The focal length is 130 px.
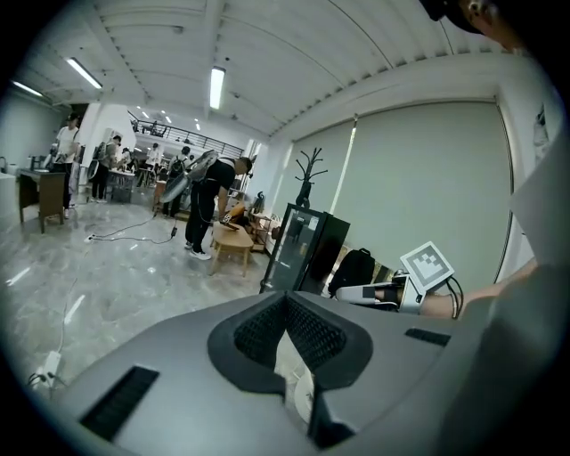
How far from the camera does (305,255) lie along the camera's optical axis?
109.3 cm

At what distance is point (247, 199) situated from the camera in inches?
170.99

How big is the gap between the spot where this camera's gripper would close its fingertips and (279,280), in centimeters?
123.2

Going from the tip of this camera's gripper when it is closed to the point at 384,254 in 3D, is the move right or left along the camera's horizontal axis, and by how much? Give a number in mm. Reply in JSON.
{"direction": "right", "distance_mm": 935}

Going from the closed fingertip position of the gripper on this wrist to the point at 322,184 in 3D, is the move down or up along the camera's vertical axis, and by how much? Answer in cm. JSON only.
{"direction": "up", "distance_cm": 64.5}

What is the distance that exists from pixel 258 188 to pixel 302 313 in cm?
393.3

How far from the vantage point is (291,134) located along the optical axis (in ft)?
9.70

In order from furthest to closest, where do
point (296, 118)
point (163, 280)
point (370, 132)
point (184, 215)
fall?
point (184, 215)
point (296, 118)
point (370, 132)
point (163, 280)

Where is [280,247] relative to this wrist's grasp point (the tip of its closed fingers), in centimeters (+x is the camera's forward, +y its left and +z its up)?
(116.2, 5.1, -17.3)

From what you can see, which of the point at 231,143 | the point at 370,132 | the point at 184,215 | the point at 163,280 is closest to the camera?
the point at 163,280

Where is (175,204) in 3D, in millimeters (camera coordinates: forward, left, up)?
(2734, 2654, 462)

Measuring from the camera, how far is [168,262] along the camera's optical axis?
1362mm

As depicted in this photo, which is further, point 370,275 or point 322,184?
point 322,184

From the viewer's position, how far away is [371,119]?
1.37m

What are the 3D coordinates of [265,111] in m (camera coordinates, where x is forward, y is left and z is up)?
(2.575, 0.431, 2.577)

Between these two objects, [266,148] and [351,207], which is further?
[266,148]

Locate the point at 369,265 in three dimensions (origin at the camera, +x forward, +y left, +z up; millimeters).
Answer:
(1104, -784, -395)

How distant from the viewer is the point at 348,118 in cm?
169.1

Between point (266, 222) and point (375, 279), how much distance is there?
7.712ft

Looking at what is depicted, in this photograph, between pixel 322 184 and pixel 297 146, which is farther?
pixel 297 146

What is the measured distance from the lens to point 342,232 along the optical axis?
4.001 feet

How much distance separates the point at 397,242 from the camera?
3.316 ft

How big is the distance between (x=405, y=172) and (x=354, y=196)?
61.5cm

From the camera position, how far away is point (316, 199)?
79.75 inches

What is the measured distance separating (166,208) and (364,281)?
4059 millimetres

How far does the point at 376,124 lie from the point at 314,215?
1.56 meters

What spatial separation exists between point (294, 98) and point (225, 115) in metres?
2.04
